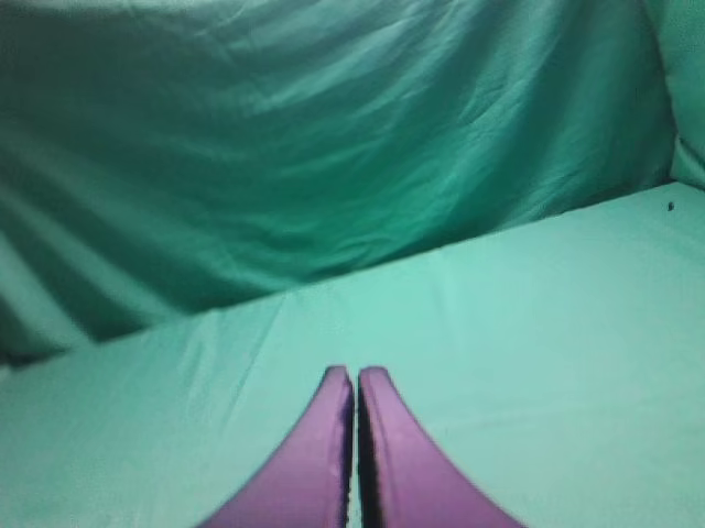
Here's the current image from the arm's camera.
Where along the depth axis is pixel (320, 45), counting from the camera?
653mm
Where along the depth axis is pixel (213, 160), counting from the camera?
729mm
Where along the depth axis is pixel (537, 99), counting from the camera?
668mm
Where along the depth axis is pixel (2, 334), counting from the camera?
861mm
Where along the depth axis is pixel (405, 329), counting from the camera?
571mm
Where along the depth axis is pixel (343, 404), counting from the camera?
95mm
